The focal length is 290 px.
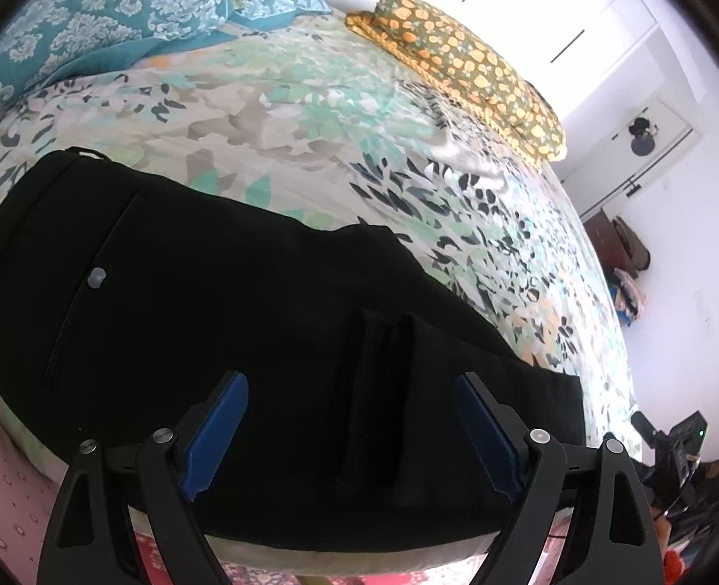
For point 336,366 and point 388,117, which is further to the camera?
point 388,117

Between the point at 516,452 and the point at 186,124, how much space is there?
376mm

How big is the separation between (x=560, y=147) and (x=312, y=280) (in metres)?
1.20

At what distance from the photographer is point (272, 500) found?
125 millimetres

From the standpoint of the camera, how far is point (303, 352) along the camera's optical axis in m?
0.18

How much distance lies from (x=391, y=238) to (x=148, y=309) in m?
0.20

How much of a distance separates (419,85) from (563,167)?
9.222 feet

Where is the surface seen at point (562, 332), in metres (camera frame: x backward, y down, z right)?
(-0.441, 0.072, 0.372)

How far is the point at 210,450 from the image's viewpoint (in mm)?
71

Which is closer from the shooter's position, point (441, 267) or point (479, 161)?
point (441, 267)

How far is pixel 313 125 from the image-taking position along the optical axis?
353mm

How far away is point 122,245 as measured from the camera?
12.3 centimetres

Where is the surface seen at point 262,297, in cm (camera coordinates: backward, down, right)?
(-18.4, 0.4, -6.3)

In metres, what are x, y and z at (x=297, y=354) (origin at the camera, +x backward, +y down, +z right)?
(-0.180, 0.039, -0.039)

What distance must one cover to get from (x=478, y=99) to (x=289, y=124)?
90.8 centimetres

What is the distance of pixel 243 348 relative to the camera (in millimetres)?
164

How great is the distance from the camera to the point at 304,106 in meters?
0.37

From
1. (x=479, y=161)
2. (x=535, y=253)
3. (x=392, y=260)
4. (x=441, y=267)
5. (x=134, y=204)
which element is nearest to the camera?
(x=134, y=204)

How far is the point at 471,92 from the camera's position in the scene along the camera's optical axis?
847mm

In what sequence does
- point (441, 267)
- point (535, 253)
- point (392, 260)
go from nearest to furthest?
point (392, 260) < point (441, 267) < point (535, 253)

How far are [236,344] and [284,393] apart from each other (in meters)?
0.04

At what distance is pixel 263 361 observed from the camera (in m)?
0.17

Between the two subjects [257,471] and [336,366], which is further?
[336,366]
